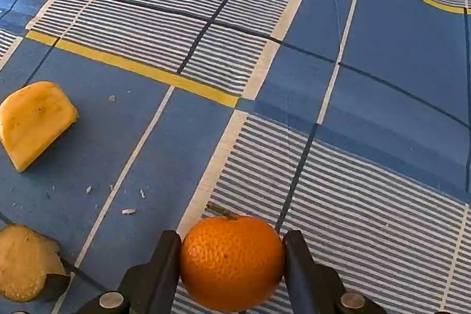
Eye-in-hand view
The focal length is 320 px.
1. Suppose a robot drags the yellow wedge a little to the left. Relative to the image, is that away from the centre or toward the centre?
Away from the centre
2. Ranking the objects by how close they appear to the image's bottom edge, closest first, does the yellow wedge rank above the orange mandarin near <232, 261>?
No
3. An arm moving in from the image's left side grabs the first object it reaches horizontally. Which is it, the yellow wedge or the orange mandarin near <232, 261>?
The yellow wedge
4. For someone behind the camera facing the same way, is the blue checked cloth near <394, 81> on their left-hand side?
No
